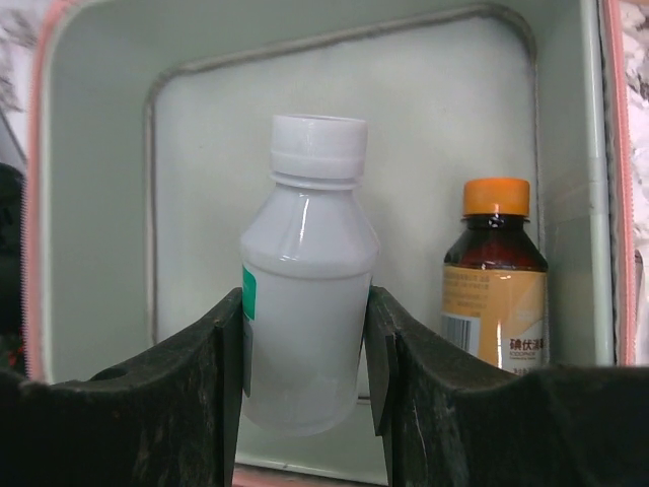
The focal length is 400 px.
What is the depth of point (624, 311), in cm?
12.1
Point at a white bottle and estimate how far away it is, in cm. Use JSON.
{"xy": [309, 244], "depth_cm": 10.8}
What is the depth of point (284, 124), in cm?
10.8
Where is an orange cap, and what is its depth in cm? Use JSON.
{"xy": [492, 195], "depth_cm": 17.2}
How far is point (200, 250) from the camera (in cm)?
25.7
